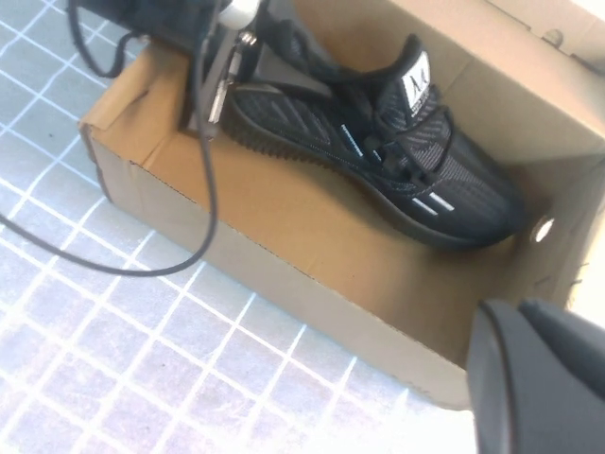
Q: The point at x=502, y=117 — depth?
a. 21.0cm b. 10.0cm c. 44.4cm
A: c
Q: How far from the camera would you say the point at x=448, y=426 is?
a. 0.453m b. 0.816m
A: a
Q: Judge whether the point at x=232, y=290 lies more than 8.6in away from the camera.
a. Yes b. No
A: a
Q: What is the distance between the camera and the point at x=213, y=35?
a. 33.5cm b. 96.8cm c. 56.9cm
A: a
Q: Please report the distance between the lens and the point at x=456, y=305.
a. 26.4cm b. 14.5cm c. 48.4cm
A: c
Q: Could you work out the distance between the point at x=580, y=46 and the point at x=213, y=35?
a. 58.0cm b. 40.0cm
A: b
